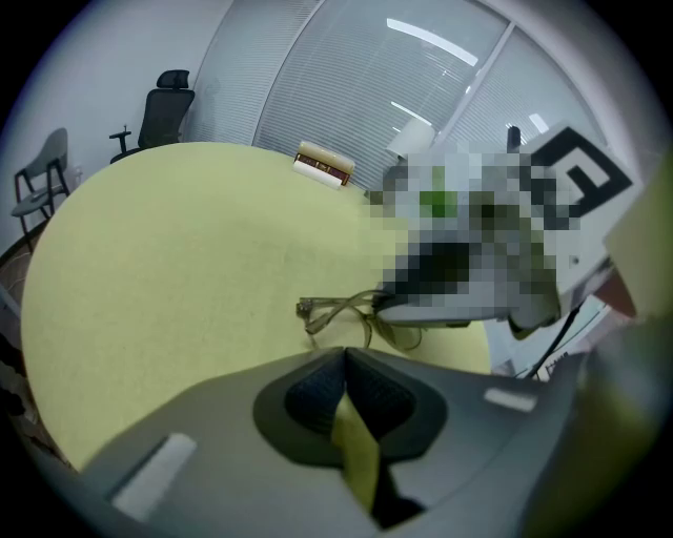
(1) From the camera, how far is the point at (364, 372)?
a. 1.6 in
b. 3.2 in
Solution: b
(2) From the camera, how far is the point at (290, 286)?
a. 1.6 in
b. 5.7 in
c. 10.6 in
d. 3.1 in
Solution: b
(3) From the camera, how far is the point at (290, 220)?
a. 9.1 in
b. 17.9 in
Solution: a
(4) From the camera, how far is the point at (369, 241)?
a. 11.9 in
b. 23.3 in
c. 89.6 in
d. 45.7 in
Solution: a
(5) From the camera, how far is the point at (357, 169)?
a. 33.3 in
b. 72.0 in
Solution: a
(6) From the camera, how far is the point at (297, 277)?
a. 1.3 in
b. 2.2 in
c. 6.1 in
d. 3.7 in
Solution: c
